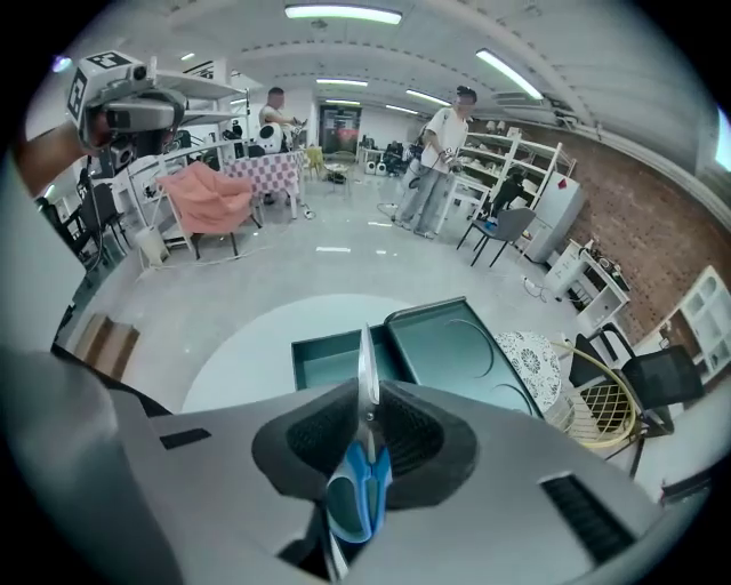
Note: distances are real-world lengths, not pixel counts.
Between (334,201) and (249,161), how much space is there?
4.948 feet

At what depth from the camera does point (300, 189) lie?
2257mm

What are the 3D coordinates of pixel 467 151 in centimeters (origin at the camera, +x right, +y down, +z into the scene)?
(282.8, -412.8, 367.7)

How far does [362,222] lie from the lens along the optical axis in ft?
7.365

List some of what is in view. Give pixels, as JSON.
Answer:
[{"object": "open green box", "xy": [324, 357]}, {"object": "pink-draped chair", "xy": [210, 195]}, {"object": "blade", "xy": [367, 357]}]

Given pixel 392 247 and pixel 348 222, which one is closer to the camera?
pixel 392 247

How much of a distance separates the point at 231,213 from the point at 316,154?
345.3 centimetres

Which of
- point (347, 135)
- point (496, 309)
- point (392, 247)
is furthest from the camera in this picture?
point (347, 135)

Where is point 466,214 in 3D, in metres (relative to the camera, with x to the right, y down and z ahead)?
(2.256, -1.882, 3.461)

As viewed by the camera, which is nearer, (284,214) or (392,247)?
(392,247)

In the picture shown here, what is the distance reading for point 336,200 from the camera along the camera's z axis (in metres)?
2.788

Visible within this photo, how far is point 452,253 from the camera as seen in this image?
2027mm

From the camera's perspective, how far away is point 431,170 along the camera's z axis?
1.665 metres

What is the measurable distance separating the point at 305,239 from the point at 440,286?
1471mm

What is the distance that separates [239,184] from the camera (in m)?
1.343

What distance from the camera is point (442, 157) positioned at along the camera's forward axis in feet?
4.896

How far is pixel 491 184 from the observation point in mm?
3270

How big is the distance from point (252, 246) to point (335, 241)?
884 mm
